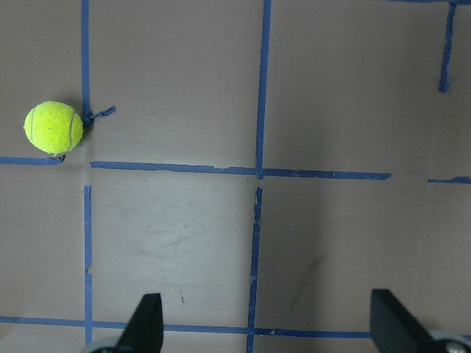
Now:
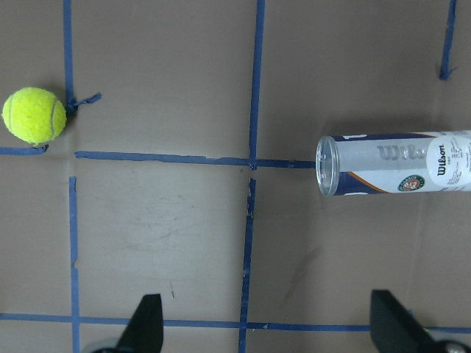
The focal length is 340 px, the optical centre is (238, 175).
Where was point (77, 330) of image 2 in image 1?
[90, 334]
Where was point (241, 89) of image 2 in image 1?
[248, 102]
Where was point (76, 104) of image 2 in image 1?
[92, 116]
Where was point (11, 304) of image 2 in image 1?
[27, 308]
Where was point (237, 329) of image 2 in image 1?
[245, 335]
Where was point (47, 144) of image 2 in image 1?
[64, 154]
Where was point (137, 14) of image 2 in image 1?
[150, 32]
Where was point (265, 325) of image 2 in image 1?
[272, 331]
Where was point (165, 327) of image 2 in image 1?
[174, 331]
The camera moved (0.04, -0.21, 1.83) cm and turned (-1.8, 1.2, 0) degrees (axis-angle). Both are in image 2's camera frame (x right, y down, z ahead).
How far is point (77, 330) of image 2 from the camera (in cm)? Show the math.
Same point in image 1: (90, 334)
Lens distortion: small
With the camera's turn undone = (90, 334) rotated by (1.8, -1.2, 0) degrees = (84, 323)
Disparity in x = 84 - 77 = 7 px, too small to triangulate
Depth by eye ≈ 49.1 cm
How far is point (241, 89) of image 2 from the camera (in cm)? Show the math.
Same point in image 1: (248, 102)
Lens distortion: small
With the camera's turn undone = (248, 102) rotated by (1.8, -1.2, 0) degrees = (241, 91)
Disparity in y = 91 - 89 = 2 px, too small to triangulate
Depth by eye ≈ 44.0 cm
